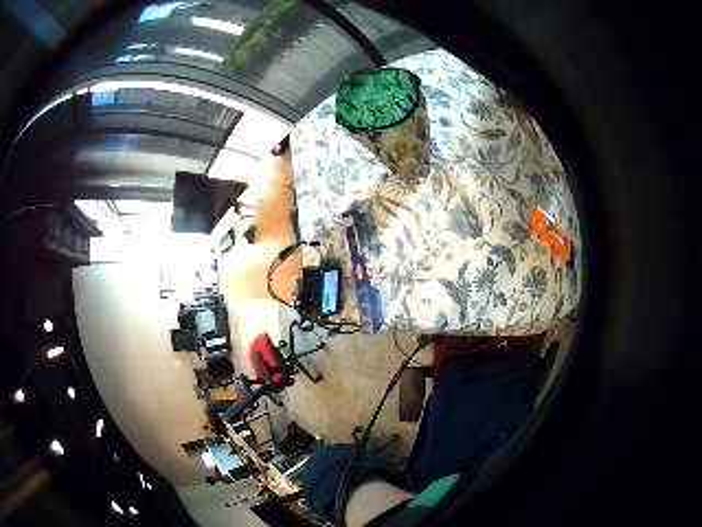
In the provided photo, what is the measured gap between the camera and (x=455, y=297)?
280 millimetres
